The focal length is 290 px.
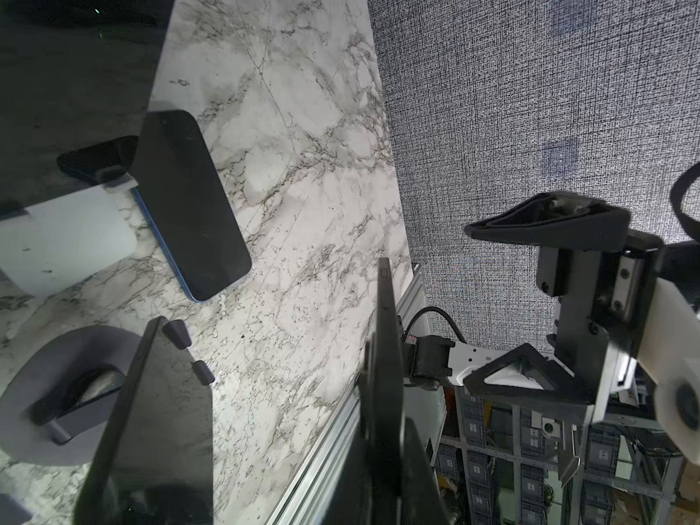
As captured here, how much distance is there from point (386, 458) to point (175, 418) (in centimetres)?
14.1

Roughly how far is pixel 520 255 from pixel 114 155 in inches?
29.35

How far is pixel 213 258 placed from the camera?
291mm

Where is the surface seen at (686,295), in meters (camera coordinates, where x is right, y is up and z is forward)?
(0.215, -0.020, 0.165)

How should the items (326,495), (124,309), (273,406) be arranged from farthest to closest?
(326,495) → (273,406) → (124,309)

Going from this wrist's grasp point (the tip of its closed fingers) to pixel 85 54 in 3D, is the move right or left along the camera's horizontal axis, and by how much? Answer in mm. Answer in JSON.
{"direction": "left", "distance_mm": 107}

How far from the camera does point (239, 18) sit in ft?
1.084

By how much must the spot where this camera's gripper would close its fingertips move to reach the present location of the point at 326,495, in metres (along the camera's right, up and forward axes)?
(-0.042, -0.267, 0.337)

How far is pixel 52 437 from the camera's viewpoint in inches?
7.85

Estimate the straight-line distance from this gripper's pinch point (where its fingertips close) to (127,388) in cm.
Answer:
11.7

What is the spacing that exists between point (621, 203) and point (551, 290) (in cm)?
54.3

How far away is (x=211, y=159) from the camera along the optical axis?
29.0cm

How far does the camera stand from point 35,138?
0.138m

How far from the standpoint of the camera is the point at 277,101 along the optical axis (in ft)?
1.220

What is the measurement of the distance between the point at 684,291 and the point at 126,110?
334 mm

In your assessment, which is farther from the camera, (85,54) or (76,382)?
(76,382)

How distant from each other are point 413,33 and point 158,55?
63.1 centimetres

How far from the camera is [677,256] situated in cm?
17.2

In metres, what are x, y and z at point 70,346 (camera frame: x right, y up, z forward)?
(-0.182, -0.052, 0.213)

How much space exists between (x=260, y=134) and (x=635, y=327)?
37.4cm

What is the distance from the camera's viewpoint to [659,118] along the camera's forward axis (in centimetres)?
47.1

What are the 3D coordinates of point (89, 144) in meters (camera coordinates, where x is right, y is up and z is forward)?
(-0.127, 0.054, 0.160)

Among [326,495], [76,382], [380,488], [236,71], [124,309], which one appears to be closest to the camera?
[380,488]

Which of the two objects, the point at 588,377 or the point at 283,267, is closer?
the point at 588,377

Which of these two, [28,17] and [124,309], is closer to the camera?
[28,17]

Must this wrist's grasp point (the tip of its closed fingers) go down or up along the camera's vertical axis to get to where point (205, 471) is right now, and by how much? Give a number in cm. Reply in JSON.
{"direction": "down", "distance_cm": 5.5}

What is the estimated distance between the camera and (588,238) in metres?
0.145
